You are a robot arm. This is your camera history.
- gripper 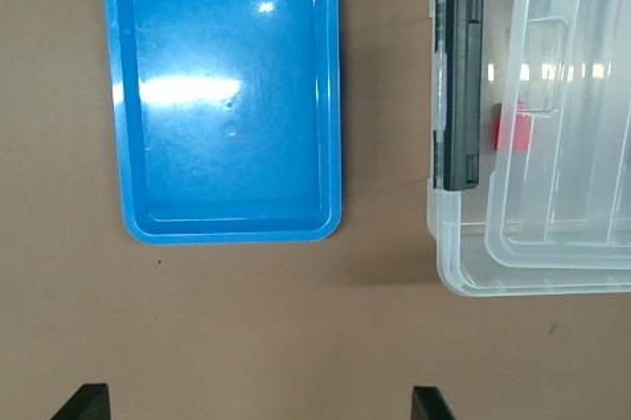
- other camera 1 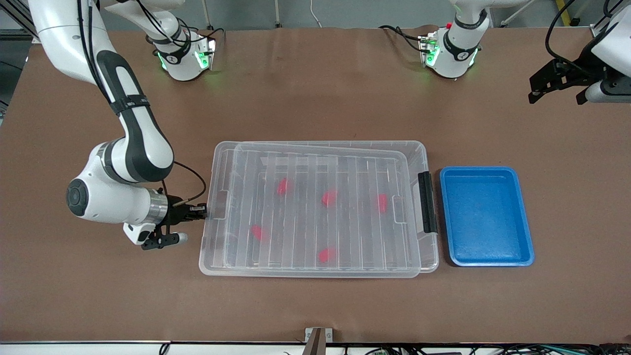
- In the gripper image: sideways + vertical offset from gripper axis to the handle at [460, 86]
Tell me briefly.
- 0.156 m to the right and 0.157 m up, then it's aligned.
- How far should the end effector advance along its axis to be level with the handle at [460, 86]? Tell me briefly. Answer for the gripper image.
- Estimated 0.296 m.
